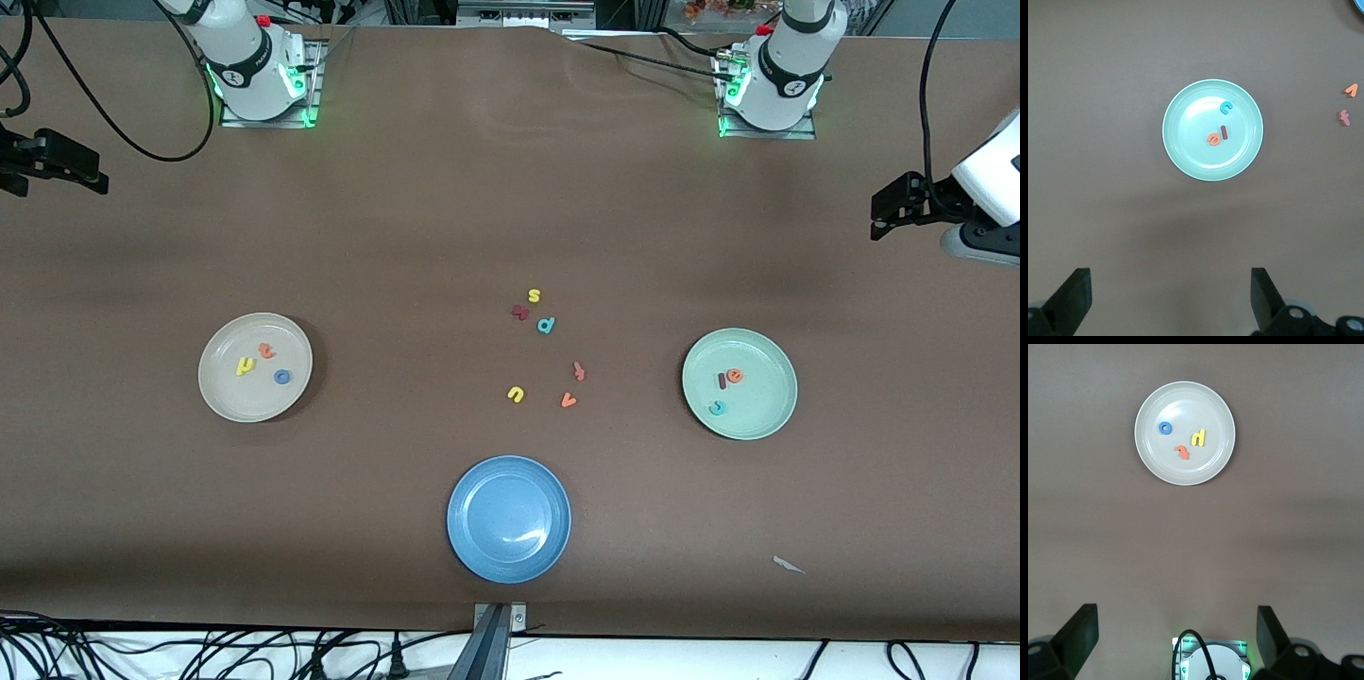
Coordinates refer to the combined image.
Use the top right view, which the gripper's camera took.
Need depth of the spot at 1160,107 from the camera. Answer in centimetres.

54.4 centimetres

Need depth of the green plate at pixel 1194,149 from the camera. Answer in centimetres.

55.1 centimetres

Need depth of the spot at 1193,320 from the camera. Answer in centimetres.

61.7 centimetres

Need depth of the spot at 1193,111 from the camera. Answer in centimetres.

54.1 centimetres

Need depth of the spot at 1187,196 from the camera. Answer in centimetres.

57.3 centimetres

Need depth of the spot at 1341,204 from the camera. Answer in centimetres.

58.9 centimetres

